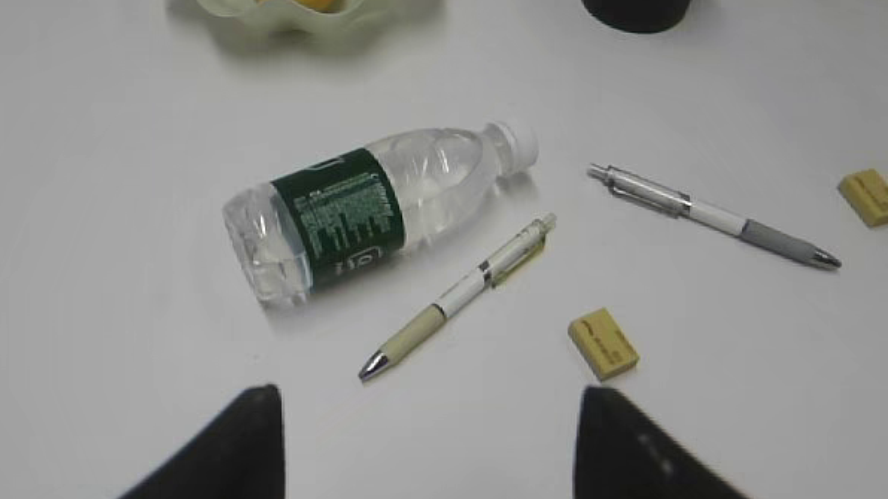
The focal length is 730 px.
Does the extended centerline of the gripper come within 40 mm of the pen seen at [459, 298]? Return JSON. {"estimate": false}
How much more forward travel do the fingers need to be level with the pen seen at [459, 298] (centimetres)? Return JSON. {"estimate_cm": 25.3}
